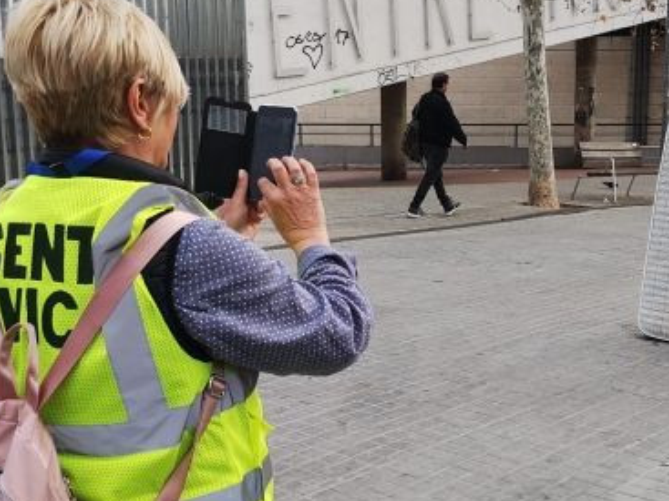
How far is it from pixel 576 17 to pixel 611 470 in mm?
17897

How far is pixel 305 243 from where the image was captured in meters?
1.86

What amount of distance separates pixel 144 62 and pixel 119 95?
0.07m

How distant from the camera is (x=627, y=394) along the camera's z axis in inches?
223

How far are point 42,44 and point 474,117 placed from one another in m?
27.6

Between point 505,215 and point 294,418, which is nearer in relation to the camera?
point 294,418

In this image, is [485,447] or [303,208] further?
[485,447]

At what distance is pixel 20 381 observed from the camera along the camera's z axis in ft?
5.62

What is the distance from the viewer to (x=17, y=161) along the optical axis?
13.2 metres

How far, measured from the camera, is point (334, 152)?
1139 inches

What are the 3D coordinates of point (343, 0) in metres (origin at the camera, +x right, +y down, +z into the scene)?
(0.15, -3.96, 17.15)

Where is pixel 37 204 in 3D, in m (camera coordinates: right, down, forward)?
(-0.46, -0.07, 1.74)

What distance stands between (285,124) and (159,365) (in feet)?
1.71

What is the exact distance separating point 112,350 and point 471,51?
1832 cm

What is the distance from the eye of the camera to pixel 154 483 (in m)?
1.71

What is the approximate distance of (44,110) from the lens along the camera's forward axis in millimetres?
1758

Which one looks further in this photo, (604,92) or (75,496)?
(604,92)

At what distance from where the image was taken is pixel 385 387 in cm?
585

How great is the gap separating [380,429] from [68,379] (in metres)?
3.59

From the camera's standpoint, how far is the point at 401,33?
18193 millimetres

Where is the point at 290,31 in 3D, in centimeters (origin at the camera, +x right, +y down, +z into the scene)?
(-65, -330, 1638)

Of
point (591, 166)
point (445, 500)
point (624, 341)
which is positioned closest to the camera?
point (445, 500)

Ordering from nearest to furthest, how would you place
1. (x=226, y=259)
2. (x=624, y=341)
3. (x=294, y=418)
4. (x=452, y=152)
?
(x=226, y=259) → (x=294, y=418) → (x=624, y=341) → (x=452, y=152)
